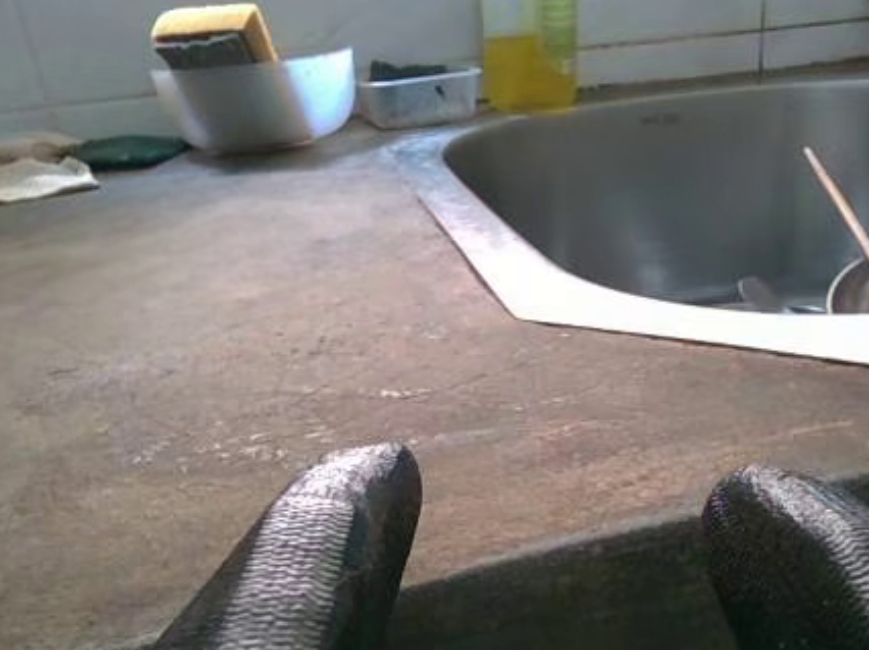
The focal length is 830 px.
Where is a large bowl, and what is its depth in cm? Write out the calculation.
Position in the image: (266, 106)
Endpoints: (172, 114), (353, 94)
Apparent size = sqrt((353 - 172)^2 + (114 - 94)^2) = 182 px
True size: about 11.7 cm
Distance from the camera = focal length * true size / apparent size = 830 * 11.7 / 182 = 53.4 cm
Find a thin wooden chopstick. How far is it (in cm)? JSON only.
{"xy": [819, 168], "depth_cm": 61.1}
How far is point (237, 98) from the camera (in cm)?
52.0
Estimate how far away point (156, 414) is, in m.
0.215
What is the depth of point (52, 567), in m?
0.159
